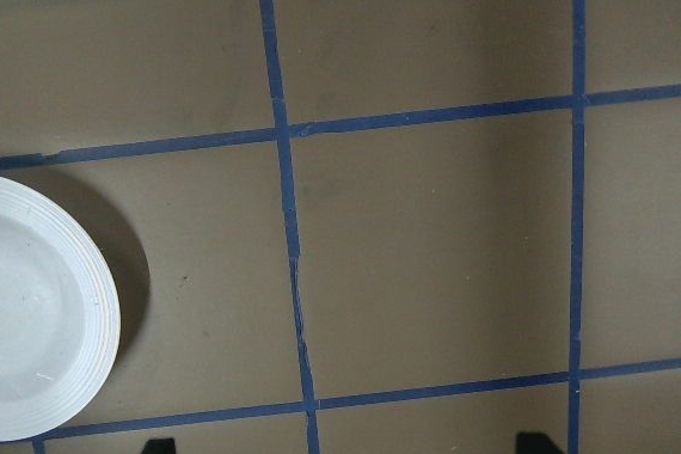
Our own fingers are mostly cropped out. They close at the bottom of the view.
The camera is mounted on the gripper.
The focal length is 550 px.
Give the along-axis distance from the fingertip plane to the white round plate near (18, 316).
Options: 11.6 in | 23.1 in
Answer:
11.6 in
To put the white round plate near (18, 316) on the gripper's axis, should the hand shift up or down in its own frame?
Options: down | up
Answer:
down
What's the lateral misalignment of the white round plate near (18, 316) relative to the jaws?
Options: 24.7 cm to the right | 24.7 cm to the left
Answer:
24.7 cm to the left
